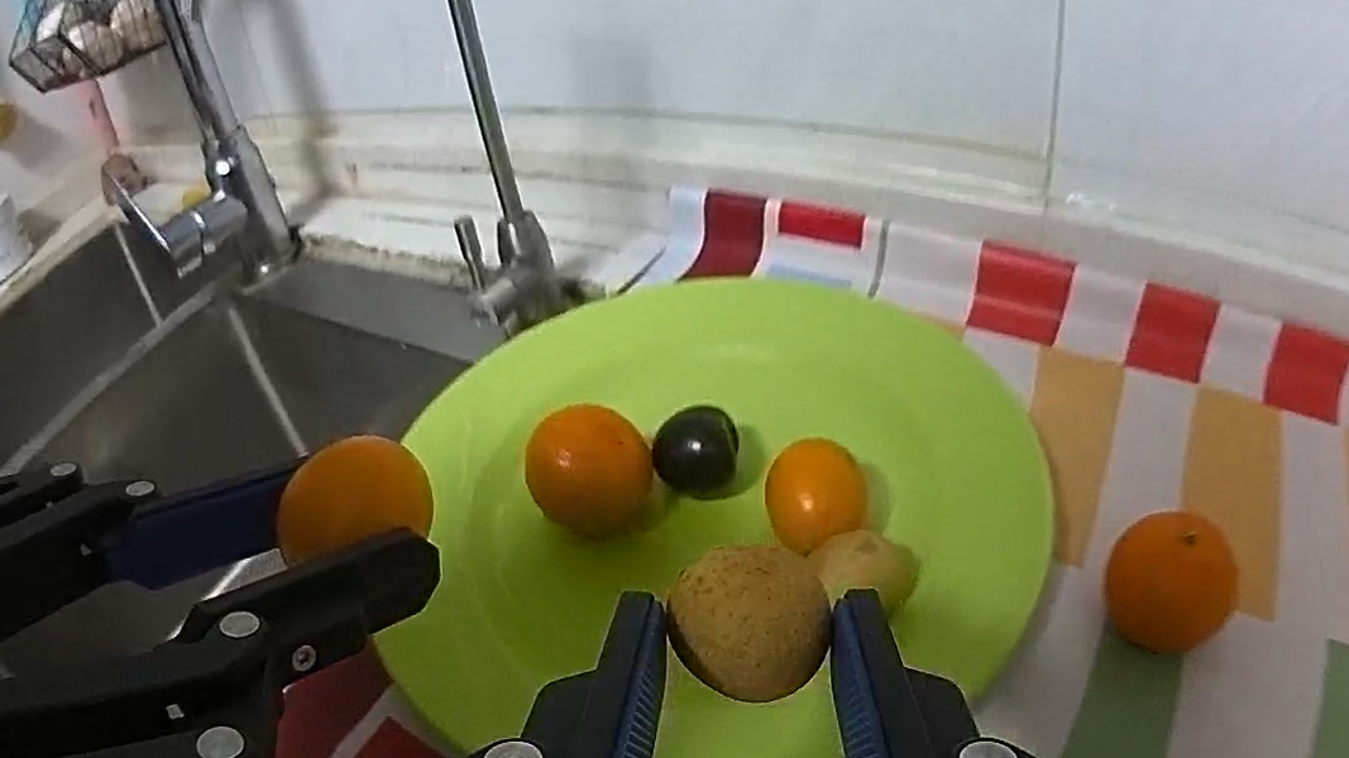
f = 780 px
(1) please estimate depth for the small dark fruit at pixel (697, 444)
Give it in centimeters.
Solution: 24.2 centimeters.
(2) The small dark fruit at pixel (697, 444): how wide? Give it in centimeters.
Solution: 2.8 centimeters.
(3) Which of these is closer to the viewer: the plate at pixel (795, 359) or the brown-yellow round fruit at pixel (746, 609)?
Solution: The brown-yellow round fruit.
